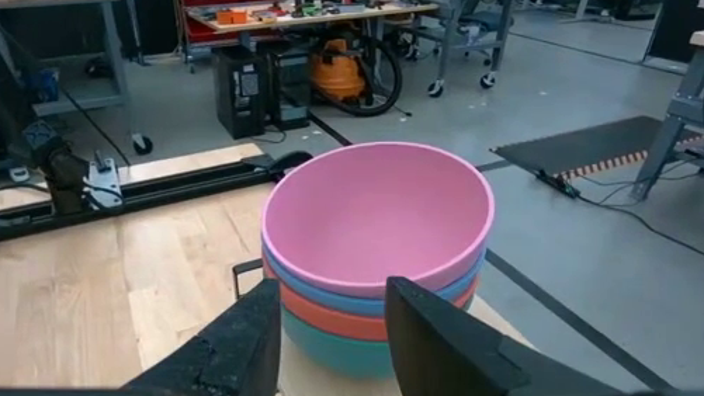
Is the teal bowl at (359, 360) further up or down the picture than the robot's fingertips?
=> Down
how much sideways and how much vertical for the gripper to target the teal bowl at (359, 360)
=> Right by 0.034 m, then down by 0.125 m
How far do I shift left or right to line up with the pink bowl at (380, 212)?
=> Right by 0.061 m
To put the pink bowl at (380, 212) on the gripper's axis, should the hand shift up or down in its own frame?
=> Down
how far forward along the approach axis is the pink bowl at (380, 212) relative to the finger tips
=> 0.239 m
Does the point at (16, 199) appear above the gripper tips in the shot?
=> Yes
